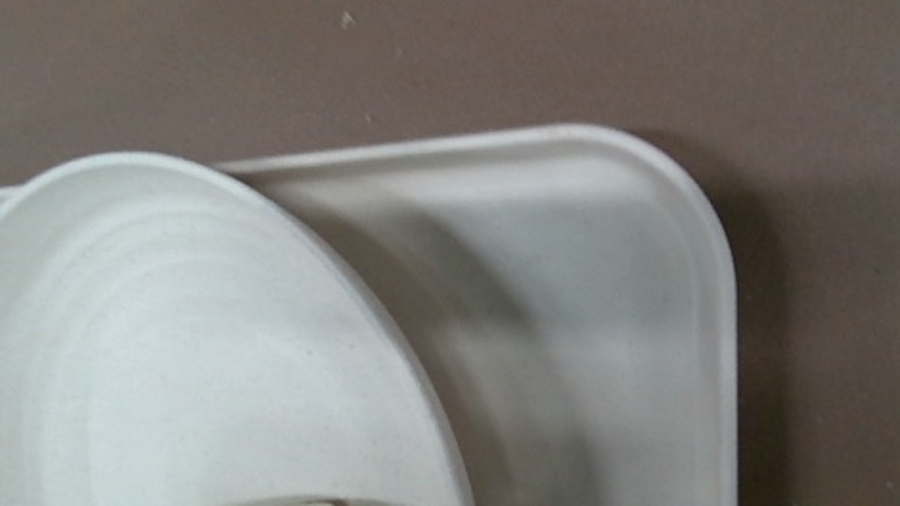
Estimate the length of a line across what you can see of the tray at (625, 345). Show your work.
Physical size: about 7.9 cm
Edge pixels: (455, 434), (727, 244)
Apparent size = sqrt((727 - 455)^2 + (434 - 244)^2) = 332 px
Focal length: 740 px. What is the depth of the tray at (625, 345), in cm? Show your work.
Distance = focal length * physical size / apparent size = 740 * 7.9 / 332 = 17.6 cm
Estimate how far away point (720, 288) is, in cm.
15.3
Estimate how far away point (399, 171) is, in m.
0.185
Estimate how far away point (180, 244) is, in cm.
20.1
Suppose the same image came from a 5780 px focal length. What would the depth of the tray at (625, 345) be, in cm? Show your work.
Distance = focal length * physical size / apparent size = 5780 * 7.9 / 332 = 137.5 cm
